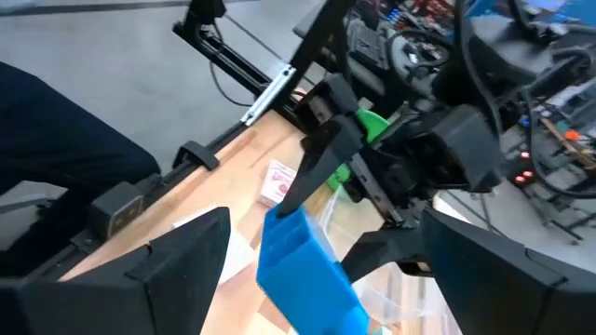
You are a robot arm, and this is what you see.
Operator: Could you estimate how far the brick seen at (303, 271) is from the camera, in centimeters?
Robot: 13.3
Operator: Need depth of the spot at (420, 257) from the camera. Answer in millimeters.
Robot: 239
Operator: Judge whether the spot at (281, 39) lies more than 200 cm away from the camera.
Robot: yes
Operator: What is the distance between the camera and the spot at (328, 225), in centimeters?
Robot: 54.1
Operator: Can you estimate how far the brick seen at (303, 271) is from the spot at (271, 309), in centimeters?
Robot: 28.4
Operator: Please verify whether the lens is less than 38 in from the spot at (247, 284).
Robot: yes
